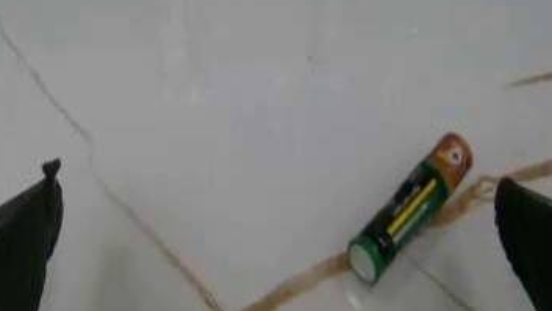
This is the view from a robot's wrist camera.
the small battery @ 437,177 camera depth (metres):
0.13
